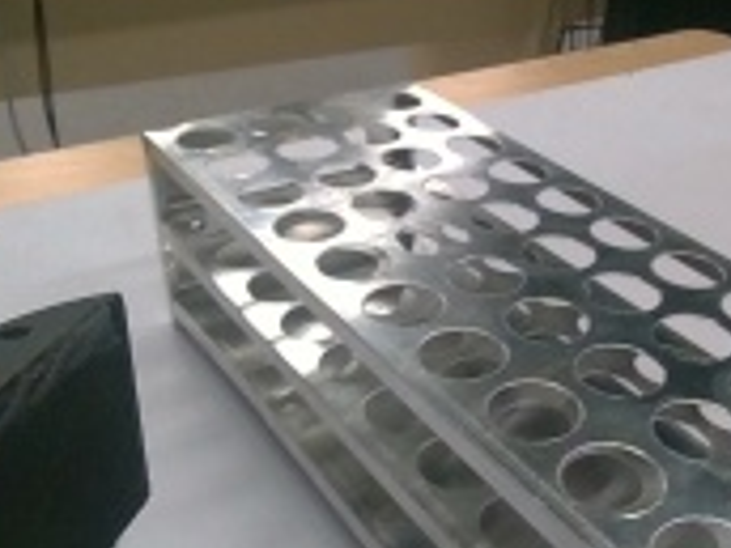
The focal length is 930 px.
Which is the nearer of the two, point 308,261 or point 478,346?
point 478,346

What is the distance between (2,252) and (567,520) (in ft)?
1.002

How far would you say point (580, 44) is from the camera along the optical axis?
1951 mm

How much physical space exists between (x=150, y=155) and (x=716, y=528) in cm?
22.0

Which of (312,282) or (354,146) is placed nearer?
(312,282)

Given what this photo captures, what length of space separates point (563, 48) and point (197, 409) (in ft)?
5.911

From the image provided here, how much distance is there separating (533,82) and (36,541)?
606 millimetres

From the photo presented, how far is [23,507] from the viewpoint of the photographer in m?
0.072

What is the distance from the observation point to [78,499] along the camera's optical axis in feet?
0.262

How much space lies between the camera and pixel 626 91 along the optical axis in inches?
22.38

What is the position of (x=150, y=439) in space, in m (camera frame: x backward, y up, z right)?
(-0.288, -0.050, -0.063)

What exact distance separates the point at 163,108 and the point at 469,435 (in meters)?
1.587

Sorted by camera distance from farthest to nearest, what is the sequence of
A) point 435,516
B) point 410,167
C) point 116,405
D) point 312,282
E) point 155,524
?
1. point 410,167
2. point 155,524
3. point 312,282
4. point 435,516
5. point 116,405

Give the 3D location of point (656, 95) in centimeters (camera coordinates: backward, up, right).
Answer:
(-56.4, 11.2, 18.3)

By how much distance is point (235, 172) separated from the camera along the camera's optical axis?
0.922ft

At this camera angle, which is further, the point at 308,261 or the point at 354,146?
the point at 354,146

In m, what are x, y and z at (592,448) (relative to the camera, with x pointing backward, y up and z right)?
(-0.169, -0.033, 0.043)

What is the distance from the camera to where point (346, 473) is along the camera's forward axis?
0.247 meters

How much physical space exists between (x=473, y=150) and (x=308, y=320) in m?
0.083

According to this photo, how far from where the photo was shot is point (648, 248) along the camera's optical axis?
0.238 m

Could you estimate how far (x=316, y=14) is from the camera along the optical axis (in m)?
1.744

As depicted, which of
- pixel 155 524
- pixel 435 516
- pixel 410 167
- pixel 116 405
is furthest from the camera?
pixel 410 167

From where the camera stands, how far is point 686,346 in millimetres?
198
